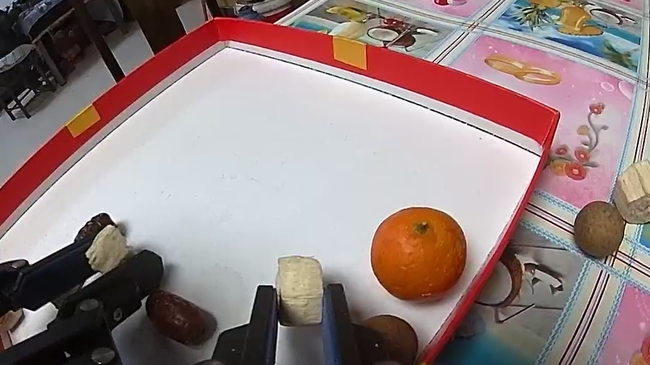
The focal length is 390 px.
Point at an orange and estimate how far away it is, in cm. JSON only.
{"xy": [417, 250], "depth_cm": 11.5}
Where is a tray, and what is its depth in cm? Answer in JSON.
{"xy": [256, 142], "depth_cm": 21.0}
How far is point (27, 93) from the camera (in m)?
2.830
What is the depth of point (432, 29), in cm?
26.5
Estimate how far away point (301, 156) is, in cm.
19.4
